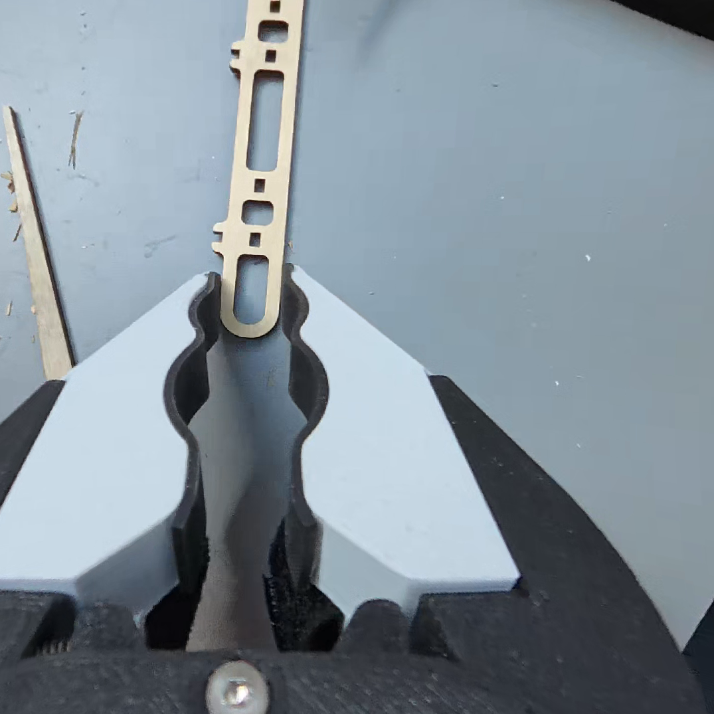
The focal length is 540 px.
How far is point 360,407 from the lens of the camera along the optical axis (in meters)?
0.091

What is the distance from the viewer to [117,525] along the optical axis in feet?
0.219

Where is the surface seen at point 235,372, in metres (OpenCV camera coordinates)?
(-0.037, 0.004, 0.150)

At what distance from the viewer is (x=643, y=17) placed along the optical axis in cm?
16.4

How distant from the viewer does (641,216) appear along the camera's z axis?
0.159 m

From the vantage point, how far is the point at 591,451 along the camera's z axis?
0.154 m

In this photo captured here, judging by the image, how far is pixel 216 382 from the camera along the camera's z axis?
0.491ft

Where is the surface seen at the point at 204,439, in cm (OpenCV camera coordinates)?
(-4.5, 2.3, 14.8)

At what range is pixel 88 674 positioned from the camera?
4.9 cm

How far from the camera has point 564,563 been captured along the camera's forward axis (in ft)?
0.241

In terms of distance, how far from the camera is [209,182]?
0.504 feet
